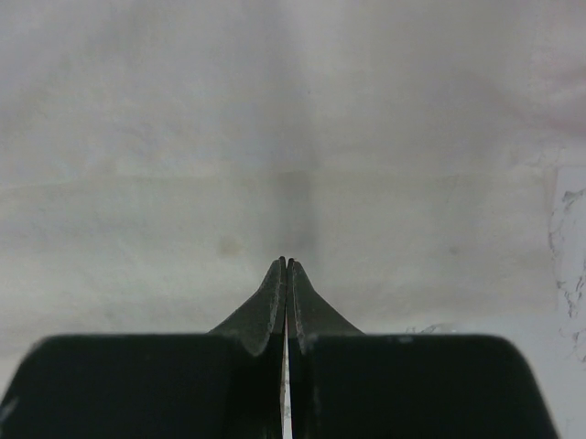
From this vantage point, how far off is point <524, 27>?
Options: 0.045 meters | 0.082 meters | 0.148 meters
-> 0.148 meters
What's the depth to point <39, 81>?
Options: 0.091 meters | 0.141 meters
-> 0.141 meters
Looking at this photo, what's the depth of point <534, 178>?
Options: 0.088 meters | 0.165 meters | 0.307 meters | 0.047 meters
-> 0.165 meters
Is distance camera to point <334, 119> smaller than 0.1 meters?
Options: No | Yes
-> No
